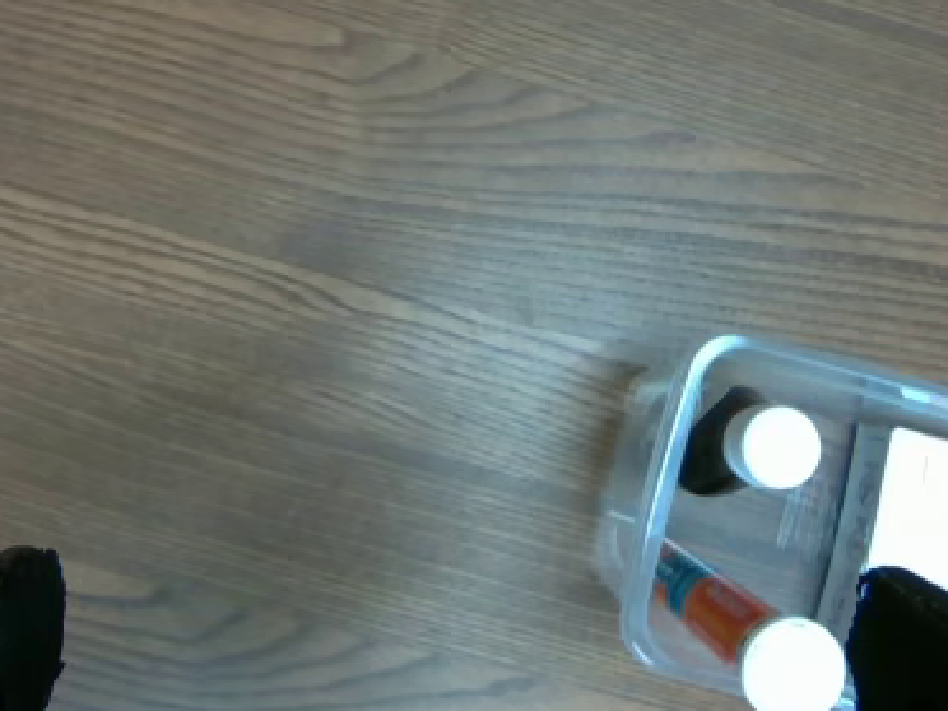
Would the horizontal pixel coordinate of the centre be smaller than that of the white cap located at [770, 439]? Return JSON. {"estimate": "yes"}
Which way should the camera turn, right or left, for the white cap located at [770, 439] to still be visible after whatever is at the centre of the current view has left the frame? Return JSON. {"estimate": "right"}
